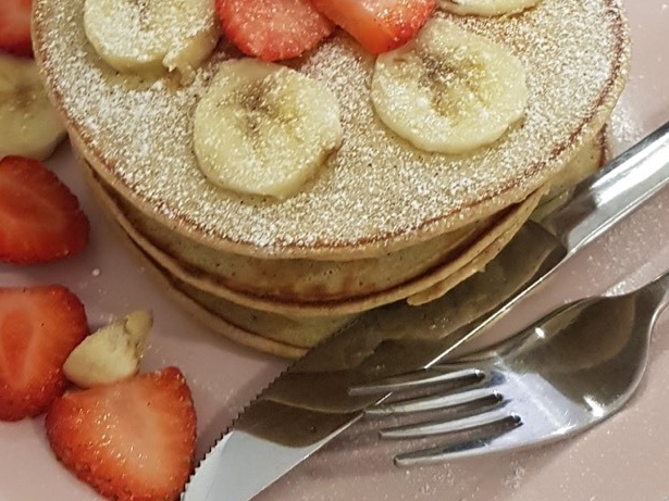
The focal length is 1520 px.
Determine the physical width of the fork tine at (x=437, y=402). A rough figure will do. 4 mm
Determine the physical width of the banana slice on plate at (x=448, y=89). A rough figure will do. 35 mm
